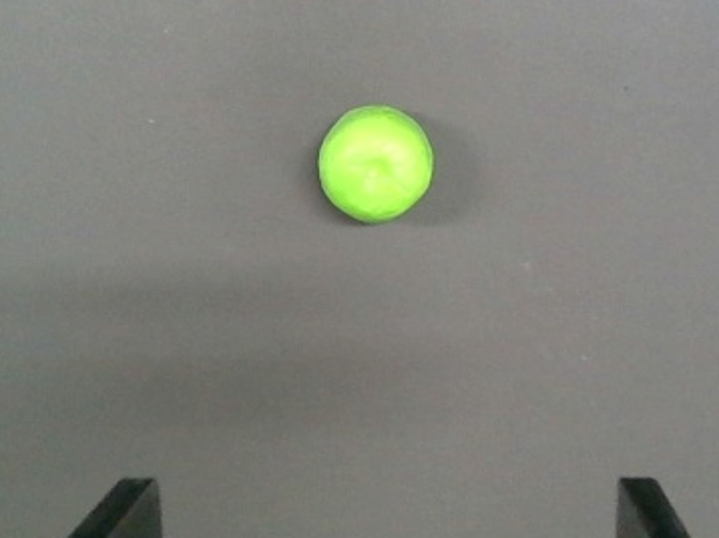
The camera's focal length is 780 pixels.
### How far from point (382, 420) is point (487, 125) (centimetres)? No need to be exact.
About 24 cm, straight-line.

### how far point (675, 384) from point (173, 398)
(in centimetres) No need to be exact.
It comes to 39 cm.

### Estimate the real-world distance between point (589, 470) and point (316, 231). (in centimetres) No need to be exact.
Roughly 29 cm.

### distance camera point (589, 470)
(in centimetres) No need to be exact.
Approximately 62 cm.

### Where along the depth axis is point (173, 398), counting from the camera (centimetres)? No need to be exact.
About 62 cm from the camera.

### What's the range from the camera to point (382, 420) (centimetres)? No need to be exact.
The depth is 62 cm.

